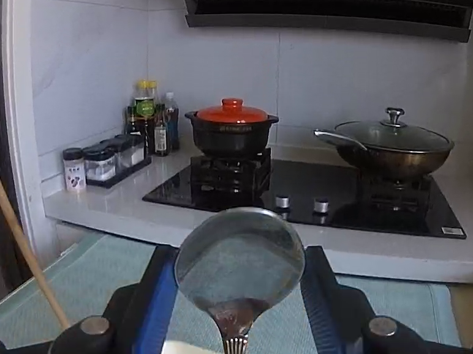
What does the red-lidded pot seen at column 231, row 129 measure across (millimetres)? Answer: About 200 mm.
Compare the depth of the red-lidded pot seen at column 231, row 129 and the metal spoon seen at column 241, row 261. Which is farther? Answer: The red-lidded pot.
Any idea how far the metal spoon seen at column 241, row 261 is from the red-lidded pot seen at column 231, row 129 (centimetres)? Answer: About 82.5 cm.
